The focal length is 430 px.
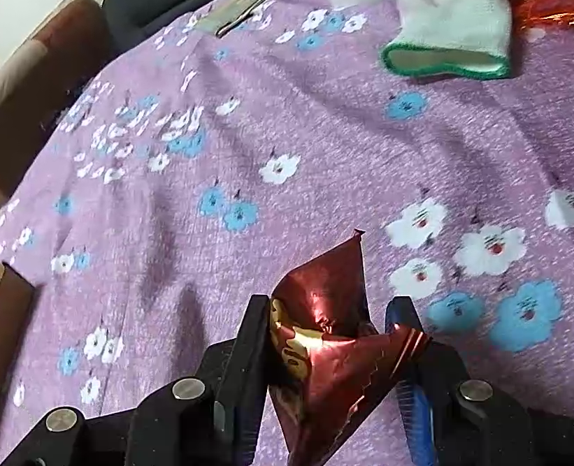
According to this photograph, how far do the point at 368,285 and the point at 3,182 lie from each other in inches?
60.45

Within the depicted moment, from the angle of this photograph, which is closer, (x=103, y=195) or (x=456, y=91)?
(x=456, y=91)

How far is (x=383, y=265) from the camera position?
0.172 m

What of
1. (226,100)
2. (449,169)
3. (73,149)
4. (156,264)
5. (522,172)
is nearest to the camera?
(522,172)

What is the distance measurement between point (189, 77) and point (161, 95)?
60mm

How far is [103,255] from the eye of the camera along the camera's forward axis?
303 mm

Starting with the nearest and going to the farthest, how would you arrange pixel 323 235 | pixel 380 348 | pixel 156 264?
pixel 380 348 < pixel 323 235 < pixel 156 264

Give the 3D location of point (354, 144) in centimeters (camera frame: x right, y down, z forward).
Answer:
(3.5, -4.6, 21.9)

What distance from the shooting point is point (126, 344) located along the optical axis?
23.2 centimetres

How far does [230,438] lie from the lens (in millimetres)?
73

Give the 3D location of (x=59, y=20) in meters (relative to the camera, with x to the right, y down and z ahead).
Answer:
(-1.024, -0.892, 1.520)

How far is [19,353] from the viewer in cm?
30.4

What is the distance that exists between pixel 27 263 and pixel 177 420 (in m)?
0.410

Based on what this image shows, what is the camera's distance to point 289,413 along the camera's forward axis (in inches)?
3.93

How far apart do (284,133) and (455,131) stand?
111 mm

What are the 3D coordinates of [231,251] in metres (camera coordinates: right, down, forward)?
(-0.029, 0.010, 0.228)

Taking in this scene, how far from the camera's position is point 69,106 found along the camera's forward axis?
1.383 meters

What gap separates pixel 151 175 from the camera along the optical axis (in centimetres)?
32.8

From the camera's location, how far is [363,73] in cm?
25.6

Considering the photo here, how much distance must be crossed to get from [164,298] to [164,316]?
1.2cm

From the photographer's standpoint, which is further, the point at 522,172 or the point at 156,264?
the point at 156,264

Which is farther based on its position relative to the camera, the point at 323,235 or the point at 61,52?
the point at 61,52
